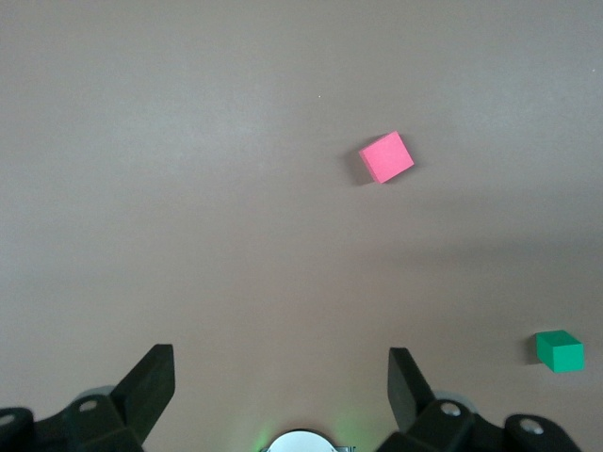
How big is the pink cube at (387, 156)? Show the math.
Actual size: about 6.5 cm
Edge pixels: (367, 168), (405, 147)
Size in the image = sqrt((405 - 367)^2 + (168 - 147)^2) = 43 px
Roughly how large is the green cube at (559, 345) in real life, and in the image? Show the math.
Actual size: about 7.0 cm
Edge pixels: (558, 330), (562, 371)
Size in the image = sqrt((562 - 558)^2 + (371 - 330)^2) = 41 px
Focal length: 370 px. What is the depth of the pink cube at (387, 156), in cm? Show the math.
Distance from the camera = focal length * actual size / size in the image = 370 * 6.5 / 43 = 55.9 cm
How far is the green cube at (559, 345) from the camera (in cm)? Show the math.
Distance from the camera = focal length * actual size / size in the image = 370 * 7.0 / 41 = 63.2 cm
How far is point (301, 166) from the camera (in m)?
0.62
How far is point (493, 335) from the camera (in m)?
0.67
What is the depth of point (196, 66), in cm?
60.2
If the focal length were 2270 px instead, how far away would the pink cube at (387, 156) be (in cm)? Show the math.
Distance from the camera = focal length * actual size / size in the image = 2270 * 6.5 / 43 = 343.1 cm
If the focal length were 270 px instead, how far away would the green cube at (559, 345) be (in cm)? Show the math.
Distance from the camera = focal length * actual size / size in the image = 270 * 7.0 / 41 = 46.1 cm
